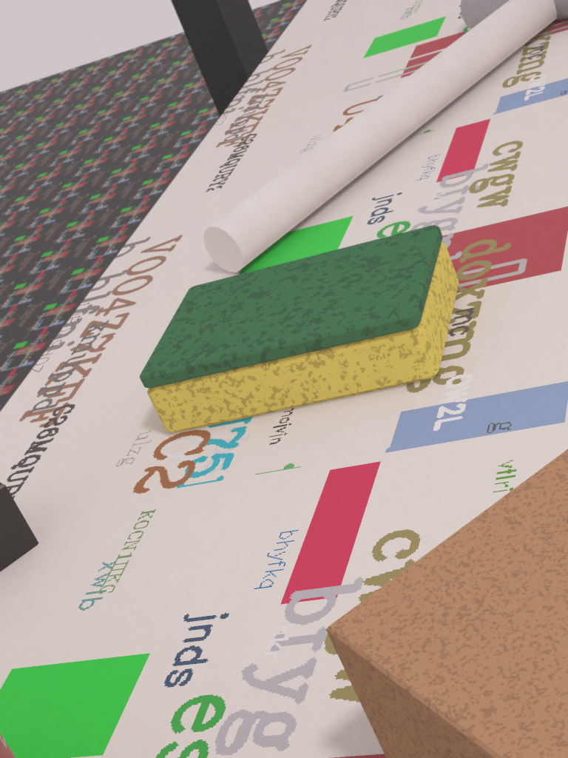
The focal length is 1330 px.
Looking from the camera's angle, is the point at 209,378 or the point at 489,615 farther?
the point at 209,378

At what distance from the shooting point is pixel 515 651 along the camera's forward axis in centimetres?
27.0

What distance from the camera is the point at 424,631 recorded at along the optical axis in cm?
28.6

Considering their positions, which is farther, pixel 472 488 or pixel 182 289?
pixel 182 289

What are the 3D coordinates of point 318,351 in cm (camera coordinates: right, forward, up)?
(1.2, 47.5, 1.0)

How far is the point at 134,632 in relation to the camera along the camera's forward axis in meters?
0.407

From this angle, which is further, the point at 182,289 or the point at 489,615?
the point at 182,289

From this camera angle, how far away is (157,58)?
4.982 meters

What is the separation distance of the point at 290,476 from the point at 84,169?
370.4 centimetres

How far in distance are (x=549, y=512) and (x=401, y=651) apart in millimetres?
50

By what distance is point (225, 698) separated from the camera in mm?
365

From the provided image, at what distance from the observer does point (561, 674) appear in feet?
0.852

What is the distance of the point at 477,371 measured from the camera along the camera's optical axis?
46.4 centimetres

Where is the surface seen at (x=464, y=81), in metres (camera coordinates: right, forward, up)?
(0.096, 0.706, 0.158)

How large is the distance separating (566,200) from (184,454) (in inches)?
7.75

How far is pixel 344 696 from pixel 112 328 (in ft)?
1.023

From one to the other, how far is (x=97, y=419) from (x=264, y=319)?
0.092m

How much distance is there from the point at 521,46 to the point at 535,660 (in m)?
0.540

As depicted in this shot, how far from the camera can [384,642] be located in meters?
0.288

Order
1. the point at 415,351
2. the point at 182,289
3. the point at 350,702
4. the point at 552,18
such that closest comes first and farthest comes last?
the point at 350,702 → the point at 415,351 → the point at 182,289 → the point at 552,18

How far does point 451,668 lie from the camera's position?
27.3cm

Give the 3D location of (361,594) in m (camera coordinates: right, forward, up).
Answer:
(0.022, 0.382, -0.062)

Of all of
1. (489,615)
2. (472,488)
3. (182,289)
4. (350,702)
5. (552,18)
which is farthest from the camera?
(552,18)
